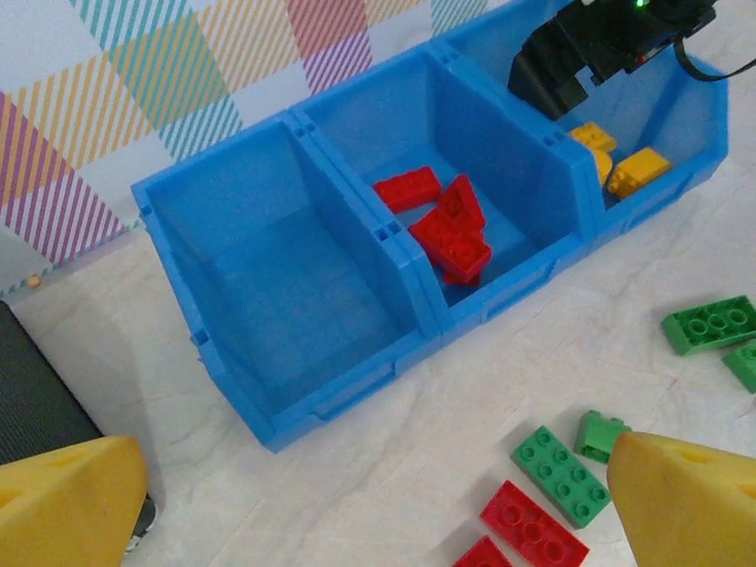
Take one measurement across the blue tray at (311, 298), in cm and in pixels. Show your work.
True size ~ 24.7 cm
Edges: (384, 63), (506, 307)
Size in pixels = sqrt((506 - 384)**2 + (307 - 63)**2) = 273 px
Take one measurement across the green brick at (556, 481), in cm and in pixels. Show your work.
True size ~ 3.3 cm
Edges: (545, 493), (578, 461)
Size in pixels = sqrt((578 - 545)**2 + (493 - 461)**2) = 46 px
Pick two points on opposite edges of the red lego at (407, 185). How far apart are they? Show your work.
True size ~ 3.7 cm
Edges: (403, 173), (414, 207)
Size in pixels = sqrt((414 - 403)**2 + (207 - 173)**2) = 36 px
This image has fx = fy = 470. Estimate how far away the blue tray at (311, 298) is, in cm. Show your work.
Depth = focal length * true size / size in pixels = 470 * 24.7 / 273 = 42.5 cm
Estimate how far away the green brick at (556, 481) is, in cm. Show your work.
Depth = focal length * true size / size in pixels = 470 * 3.3 / 46 = 33.7 cm
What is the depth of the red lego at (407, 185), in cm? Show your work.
Depth = focal length * true size / size in pixels = 470 * 3.7 / 36 = 48.3 cm
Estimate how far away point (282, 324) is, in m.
0.428
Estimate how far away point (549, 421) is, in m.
0.359
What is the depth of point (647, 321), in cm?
38.9
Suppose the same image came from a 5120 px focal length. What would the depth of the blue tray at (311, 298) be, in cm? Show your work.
Depth = focal length * true size / size in pixels = 5120 * 24.7 / 273 = 463.2 cm
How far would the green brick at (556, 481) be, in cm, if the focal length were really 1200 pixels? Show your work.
Depth = focal length * true size / size in pixels = 1200 * 3.3 / 46 = 86.1 cm
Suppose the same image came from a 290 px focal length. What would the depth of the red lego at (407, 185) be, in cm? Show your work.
Depth = focal length * true size / size in pixels = 290 * 3.7 / 36 = 29.8 cm
